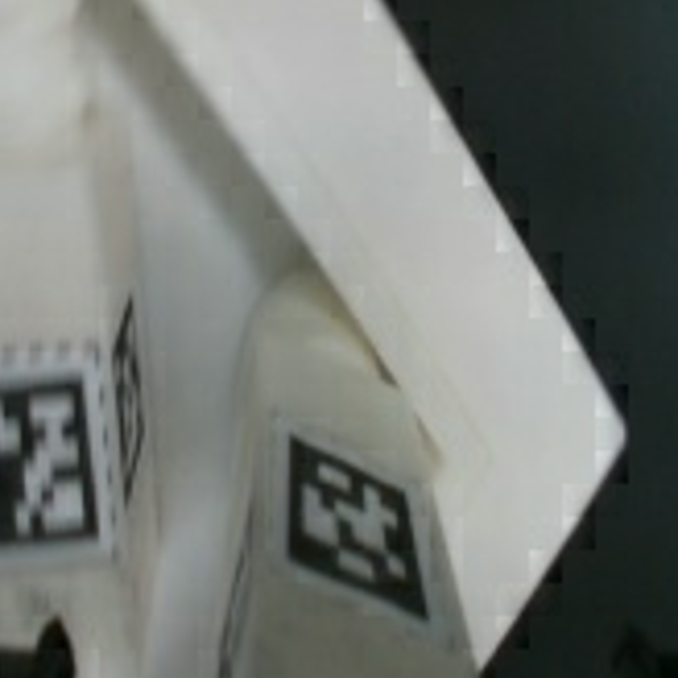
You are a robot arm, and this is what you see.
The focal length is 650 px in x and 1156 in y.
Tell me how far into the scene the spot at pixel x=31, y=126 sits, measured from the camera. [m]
0.115
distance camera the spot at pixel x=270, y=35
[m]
0.114
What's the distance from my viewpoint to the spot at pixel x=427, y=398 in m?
0.132
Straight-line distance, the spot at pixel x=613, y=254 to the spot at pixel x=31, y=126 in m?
0.130
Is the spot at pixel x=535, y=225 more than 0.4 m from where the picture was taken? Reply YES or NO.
NO
